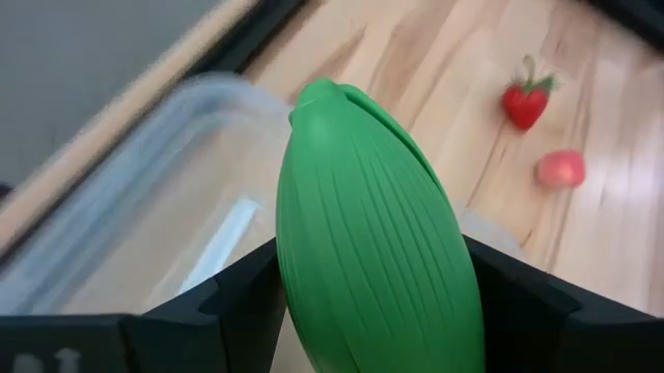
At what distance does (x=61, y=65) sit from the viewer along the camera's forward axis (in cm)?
78.6

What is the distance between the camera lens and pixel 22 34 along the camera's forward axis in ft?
2.590

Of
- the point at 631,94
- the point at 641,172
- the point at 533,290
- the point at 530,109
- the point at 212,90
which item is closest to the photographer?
the point at 533,290

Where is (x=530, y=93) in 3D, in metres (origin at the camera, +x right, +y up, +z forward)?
(0.142, 0.070, 0.242)

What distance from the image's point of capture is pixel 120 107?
0.186 m

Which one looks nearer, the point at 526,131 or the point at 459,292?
the point at 459,292

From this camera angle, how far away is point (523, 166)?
0.250 metres

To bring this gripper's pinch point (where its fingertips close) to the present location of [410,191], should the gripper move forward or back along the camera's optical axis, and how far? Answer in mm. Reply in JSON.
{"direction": "back", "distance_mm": 35}

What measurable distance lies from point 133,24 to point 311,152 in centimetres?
101.6

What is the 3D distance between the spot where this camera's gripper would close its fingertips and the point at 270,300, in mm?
38

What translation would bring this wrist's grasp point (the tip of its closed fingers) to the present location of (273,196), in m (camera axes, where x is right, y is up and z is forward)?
(-0.046, 0.015, 0.087)

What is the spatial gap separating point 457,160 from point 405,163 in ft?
0.572

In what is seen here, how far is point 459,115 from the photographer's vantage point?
0.826 ft

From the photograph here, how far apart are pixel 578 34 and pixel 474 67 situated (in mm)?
141

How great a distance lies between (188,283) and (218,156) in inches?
2.82

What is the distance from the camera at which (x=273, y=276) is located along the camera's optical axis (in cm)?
8.4

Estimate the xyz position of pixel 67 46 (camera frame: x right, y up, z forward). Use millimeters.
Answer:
(-643, 347, 802)

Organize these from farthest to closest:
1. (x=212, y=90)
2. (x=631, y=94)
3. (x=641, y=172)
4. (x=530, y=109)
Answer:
(x=631, y=94)
(x=641, y=172)
(x=530, y=109)
(x=212, y=90)

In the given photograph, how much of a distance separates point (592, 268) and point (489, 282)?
0.710 ft

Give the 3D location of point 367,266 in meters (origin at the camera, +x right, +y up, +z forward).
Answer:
(0.007, -0.016, 0.070)

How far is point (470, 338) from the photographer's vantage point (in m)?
0.073

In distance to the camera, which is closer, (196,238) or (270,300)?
(270,300)

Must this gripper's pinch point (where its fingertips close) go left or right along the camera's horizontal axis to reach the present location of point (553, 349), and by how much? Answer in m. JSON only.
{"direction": "right", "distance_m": 0.029}

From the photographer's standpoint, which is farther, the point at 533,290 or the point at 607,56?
the point at 607,56

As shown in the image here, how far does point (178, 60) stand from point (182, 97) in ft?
0.279

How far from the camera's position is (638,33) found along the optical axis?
345mm

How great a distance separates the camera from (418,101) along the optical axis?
246 mm
